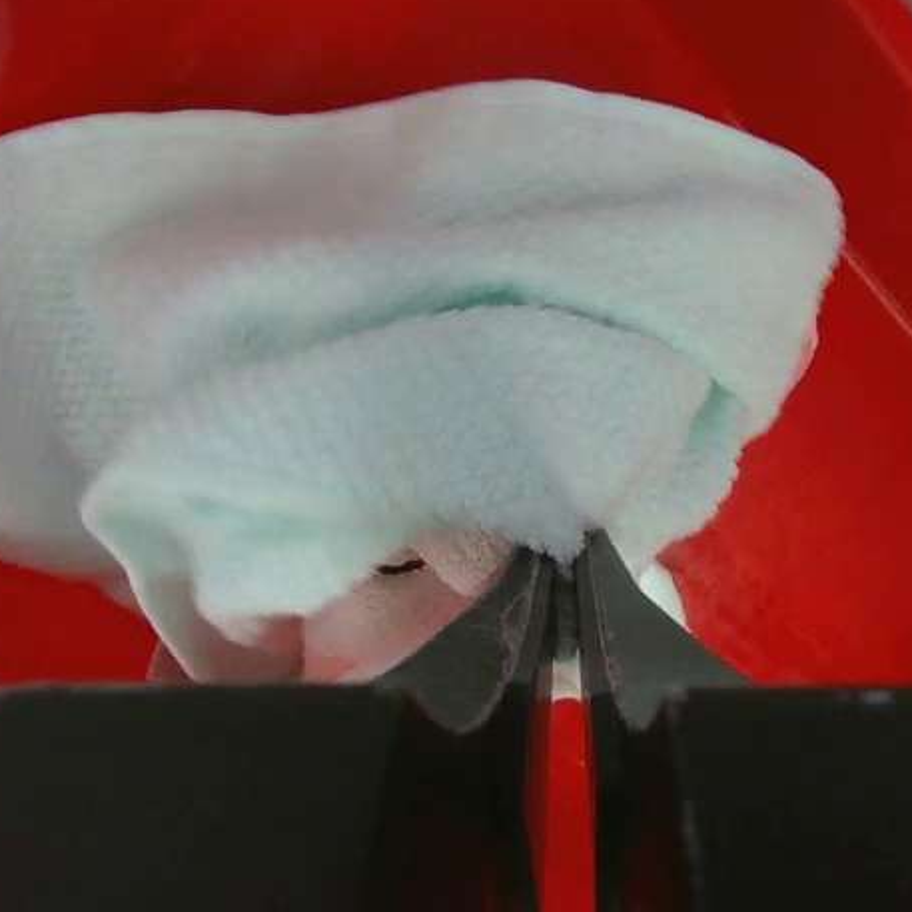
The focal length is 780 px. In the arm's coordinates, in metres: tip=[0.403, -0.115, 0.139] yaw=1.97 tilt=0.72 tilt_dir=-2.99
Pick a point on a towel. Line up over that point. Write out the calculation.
Towel: pixel (254, 264)
Where the gripper would land: (487, 435)
Error right in the picture ≈ -0.056 m
Error up in the picture ≈ 0.053 m
Picture right, in the arm's axes = (cos(yaw), sin(yaw)) = (cos(1.97), sin(1.97)) = (-0.389, 0.921)
Picture up, in the arm's axes = (-sin(yaw), cos(yaw)) = (-0.921, -0.389)
Move = error right * picture right + error up * picture up = -0.056 * (-0.389, 0.921) + 0.053 * (-0.921, -0.389) = (-0.027, -0.072) m
New position = tip + move = (0.403, -0.115) + (-0.027, -0.072) = (0.376, -0.187) m
Length of the move = sqrt((-0.027)^2 + (-0.072)^2) = 0.077 m
Lined up before the move (within 0.02 m)? 0.077 >= 0.02, so no
